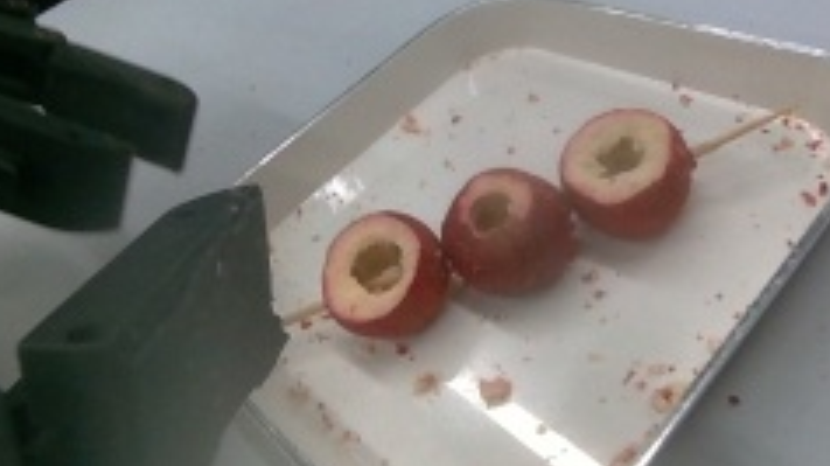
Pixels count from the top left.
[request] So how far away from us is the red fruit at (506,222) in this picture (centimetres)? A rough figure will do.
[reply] roughly 17 centimetres
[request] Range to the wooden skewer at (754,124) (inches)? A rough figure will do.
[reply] roughly 8 inches
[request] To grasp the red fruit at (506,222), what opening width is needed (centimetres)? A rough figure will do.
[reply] roughly 3 centimetres
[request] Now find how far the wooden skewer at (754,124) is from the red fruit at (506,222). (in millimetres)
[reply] roughly 73 millimetres
